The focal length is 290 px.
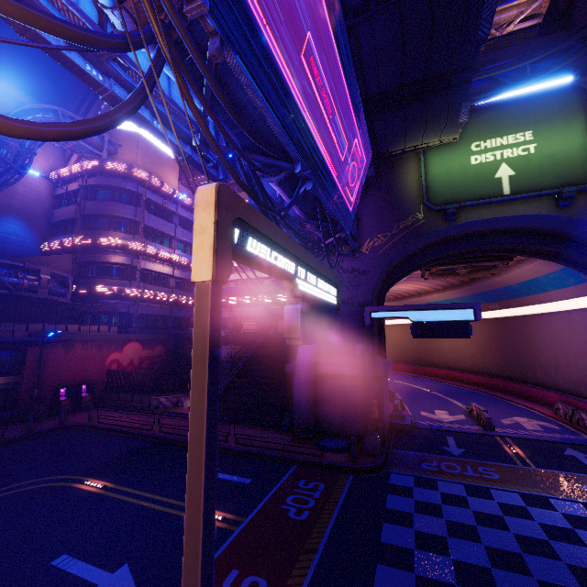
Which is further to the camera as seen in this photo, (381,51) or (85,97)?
(85,97)

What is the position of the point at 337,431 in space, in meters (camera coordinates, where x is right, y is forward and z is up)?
(2.52, 16.95, -7.97)

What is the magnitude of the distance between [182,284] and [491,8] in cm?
3466

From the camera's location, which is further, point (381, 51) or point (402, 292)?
point (402, 292)

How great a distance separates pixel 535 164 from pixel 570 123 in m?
2.43

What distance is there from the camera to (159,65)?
4867 millimetres

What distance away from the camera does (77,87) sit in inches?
1309

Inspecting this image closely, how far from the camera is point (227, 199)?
2969mm

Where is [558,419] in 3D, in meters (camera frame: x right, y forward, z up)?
(18.36, 20.36, -8.75)

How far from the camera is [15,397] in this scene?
20375 millimetres

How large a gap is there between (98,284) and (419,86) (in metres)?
29.0

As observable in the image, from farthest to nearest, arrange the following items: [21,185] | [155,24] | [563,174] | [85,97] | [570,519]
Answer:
1. [85,97]
2. [21,185]
3. [563,174]
4. [570,519]
5. [155,24]

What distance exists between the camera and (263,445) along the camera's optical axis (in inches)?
612

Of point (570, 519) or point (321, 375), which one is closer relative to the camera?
point (570, 519)

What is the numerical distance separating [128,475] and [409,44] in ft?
65.6

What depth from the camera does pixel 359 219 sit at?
60.7 feet

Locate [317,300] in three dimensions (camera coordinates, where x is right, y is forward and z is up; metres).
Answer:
(0.48, 5.77, -0.14)

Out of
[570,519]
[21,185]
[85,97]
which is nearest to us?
[570,519]

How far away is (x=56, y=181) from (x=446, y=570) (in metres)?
39.6

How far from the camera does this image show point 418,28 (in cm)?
963

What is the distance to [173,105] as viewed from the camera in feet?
21.4

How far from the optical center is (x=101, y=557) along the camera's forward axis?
7973 millimetres

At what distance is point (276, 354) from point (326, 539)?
17685 mm
